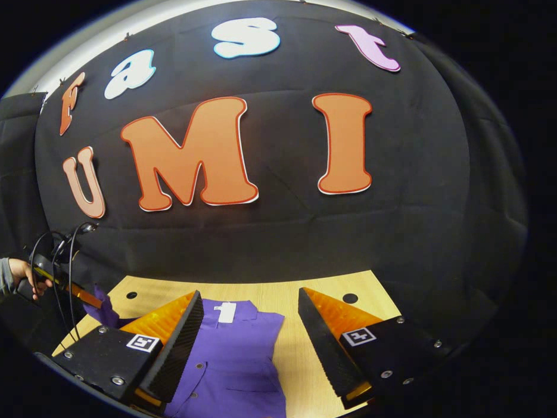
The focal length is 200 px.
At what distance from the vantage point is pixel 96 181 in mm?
409

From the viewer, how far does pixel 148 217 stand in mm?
489

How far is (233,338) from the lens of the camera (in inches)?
15.73

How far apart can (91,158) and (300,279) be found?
2.939ft

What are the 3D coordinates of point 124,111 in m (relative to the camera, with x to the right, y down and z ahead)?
(-0.408, -0.322, 0.334)

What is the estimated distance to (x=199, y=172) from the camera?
0.429 meters

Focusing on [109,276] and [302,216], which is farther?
[109,276]

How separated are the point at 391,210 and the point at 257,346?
59.4 centimetres

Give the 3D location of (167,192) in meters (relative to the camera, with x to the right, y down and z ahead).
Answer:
(-0.294, -0.052, 0.449)

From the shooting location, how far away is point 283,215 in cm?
51.8

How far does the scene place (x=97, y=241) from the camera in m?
0.520

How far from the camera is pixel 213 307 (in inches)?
20.71

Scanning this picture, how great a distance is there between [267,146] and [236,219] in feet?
0.772

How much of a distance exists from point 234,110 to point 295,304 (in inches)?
25.68

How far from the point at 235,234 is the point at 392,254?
0.601 m

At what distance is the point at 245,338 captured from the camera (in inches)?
15.80

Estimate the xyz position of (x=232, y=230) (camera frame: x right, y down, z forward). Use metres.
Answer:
(-0.131, 0.070, 0.530)

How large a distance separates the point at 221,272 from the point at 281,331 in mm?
324

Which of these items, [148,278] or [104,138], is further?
[148,278]

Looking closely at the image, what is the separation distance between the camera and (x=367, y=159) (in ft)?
1.505

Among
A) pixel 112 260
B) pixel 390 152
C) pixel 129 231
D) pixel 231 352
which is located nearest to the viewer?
pixel 231 352

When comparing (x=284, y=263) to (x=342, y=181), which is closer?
(x=342, y=181)

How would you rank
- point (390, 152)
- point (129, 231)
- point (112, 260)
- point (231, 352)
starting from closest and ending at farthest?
point (231, 352)
point (390, 152)
point (129, 231)
point (112, 260)
